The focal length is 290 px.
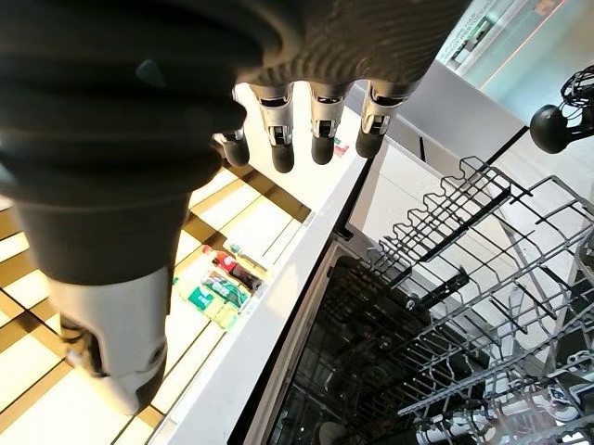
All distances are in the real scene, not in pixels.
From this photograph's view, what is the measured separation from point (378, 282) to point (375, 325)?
0.095 meters

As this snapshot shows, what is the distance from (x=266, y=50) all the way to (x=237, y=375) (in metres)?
0.221

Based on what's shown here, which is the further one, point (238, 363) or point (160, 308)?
point (238, 363)

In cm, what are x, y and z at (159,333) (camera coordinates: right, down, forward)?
(-3.1, 2.5, 7.4)

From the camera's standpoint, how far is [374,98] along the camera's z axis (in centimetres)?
12.3

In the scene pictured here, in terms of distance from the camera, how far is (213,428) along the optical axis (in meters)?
0.193

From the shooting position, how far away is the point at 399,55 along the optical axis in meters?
0.080

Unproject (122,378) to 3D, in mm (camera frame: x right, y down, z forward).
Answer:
(-40, 35, 72)

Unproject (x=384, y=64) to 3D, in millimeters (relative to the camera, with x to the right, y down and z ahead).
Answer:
(29, -49, 84)

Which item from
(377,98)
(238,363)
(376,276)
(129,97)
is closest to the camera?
(129,97)

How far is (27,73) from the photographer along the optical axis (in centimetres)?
4.1

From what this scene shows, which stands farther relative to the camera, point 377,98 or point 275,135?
point 275,135

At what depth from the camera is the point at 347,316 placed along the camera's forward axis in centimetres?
55.6

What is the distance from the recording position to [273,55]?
0.226 feet

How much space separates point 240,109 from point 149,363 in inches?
2.66

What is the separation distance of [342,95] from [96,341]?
0.134 metres

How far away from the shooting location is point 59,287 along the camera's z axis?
0.059 m

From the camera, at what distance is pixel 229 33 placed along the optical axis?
5.4 centimetres

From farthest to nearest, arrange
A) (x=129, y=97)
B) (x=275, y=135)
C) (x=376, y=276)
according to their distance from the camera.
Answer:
(x=376, y=276) > (x=275, y=135) > (x=129, y=97)

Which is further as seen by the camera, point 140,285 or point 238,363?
point 238,363

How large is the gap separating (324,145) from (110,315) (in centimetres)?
16.2

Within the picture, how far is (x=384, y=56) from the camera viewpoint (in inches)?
3.17

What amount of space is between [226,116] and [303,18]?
2.6 centimetres
